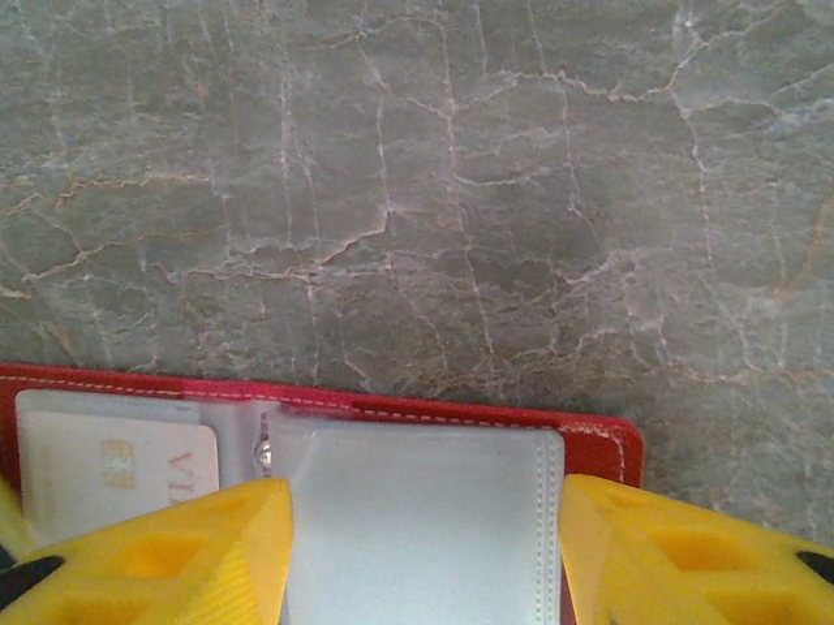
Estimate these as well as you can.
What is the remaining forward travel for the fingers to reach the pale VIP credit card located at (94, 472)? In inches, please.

1 inch forward.

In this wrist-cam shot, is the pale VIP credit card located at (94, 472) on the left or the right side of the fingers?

Left.

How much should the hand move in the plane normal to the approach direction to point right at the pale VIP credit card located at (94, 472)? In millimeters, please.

It's 84 millimeters to the left and 22 millimeters down.

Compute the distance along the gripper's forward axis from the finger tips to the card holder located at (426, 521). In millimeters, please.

Estimated 9 millimeters.

